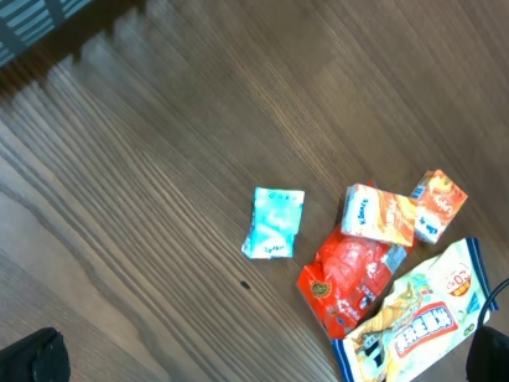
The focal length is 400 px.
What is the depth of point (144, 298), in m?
0.399
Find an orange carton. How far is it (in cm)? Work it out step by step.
Position in the image: (439, 197)
Edge pixels: (412, 192), (451, 220)
Size in pixels = √((451 − 412)² + (220 − 192)²) = 48 px
True size ≈ 5.7 cm
Depth = focal length × true size / size in pixels = 400 × 5.7 / 48 = 47.5 cm
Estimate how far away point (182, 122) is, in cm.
39.1
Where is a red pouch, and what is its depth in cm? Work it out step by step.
Position in the image: (346, 278)
Edge pixels: (315, 256), (374, 298)
Size in pixels = √((374 − 315)² + (298 − 256)²) = 72 px
True size ≈ 8.1 cm
Depth = focal length × true size / size in pixels = 400 × 8.1 / 72 = 45.0 cm
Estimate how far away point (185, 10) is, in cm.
37.9
